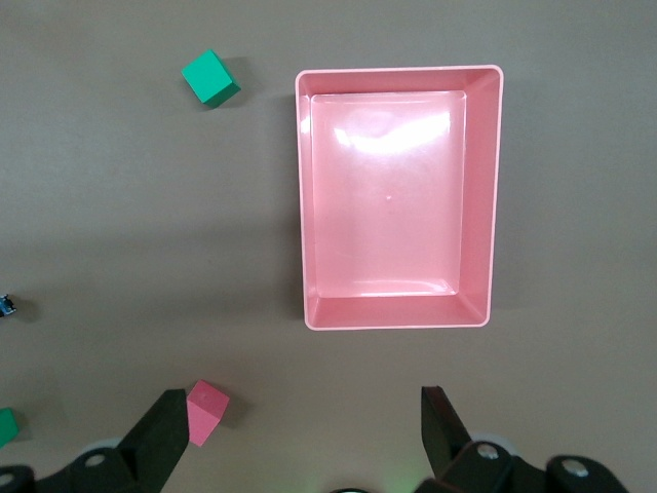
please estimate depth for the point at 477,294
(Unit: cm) about 54.0 centimetres
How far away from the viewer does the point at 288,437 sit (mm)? about 668 millimetres
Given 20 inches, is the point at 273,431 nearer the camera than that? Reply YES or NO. NO
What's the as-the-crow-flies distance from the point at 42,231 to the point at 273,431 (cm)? about 48.4 centimetres
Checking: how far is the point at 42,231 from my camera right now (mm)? about 599 millimetres
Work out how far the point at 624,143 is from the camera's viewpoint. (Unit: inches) about 22.0 inches
